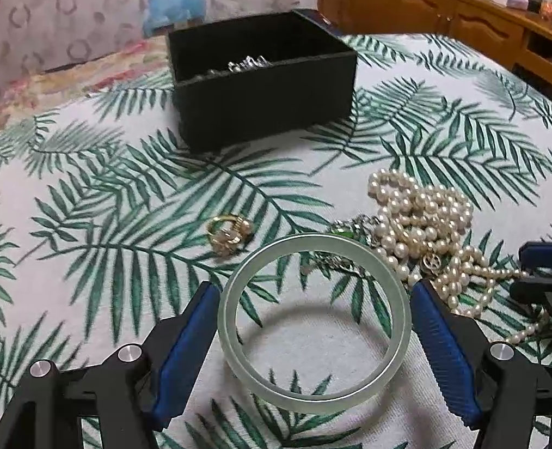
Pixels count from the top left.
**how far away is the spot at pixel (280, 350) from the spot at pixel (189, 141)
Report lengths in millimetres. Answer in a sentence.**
The spot at pixel (189, 141) and the spot at pixel (280, 350) sit about 146 mm from each other.

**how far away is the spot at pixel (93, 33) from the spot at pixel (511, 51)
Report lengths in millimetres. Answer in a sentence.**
The spot at pixel (511, 51) and the spot at pixel (93, 33) sit about 2150 mm from each other.

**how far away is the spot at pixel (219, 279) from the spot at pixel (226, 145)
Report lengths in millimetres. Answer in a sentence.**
The spot at pixel (226, 145) and the spot at pixel (219, 279) sit about 105 mm from each other.

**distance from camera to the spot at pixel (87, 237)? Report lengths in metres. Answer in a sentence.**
The distance between the lens and the spot at pixel (87, 237) is 0.187 m.

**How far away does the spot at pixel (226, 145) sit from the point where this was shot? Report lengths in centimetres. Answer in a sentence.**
Relative to the camera, the spot at pixel (226, 145) sits at a depth of 23.0 cm.

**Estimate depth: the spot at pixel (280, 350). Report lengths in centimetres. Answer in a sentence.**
In camera coordinates, the spot at pixel (280, 350) has a depth of 14.2 cm.

